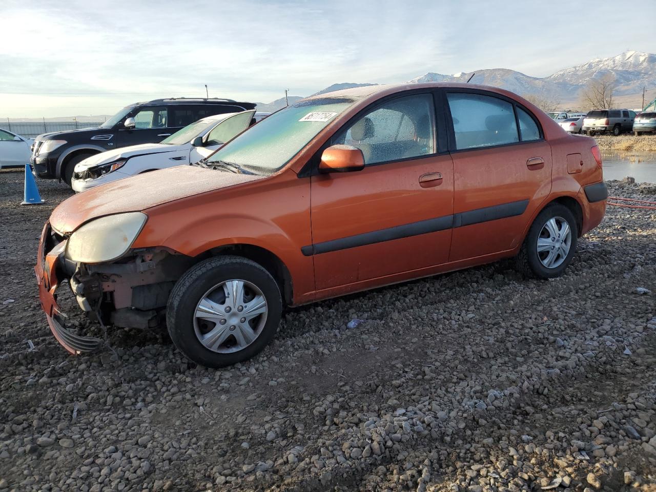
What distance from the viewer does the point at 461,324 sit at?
391cm

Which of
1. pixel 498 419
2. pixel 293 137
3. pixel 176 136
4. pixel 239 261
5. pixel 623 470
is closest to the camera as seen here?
pixel 623 470

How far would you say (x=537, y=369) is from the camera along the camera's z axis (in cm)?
317

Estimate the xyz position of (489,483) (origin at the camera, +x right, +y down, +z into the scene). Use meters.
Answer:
(0.69, 1.02, 2.27)

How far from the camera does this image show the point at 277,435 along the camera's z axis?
2.66 m

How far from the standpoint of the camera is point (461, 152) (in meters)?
4.09

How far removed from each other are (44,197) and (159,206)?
9.49m

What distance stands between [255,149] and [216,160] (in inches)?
17.0

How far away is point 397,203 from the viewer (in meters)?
3.76

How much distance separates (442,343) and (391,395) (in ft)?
2.60

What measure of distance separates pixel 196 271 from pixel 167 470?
3.74 feet

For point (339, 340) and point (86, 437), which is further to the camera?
point (339, 340)

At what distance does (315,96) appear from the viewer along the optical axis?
453cm

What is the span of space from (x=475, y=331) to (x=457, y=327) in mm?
135

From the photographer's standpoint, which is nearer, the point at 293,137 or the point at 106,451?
the point at 106,451

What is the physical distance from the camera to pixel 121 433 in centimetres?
271

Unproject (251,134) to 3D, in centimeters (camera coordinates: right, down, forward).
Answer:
(-64, -93, 444)

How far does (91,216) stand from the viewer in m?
3.24

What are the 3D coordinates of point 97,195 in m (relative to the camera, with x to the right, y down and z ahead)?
(-1.64, -0.36, 3.76)

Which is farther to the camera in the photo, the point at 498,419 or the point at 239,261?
the point at 239,261

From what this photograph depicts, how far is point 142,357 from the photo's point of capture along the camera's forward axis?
11.4ft

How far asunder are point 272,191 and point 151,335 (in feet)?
4.66

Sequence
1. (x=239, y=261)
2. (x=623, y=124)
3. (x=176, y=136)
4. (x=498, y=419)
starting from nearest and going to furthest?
(x=498, y=419) → (x=239, y=261) → (x=176, y=136) → (x=623, y=124)
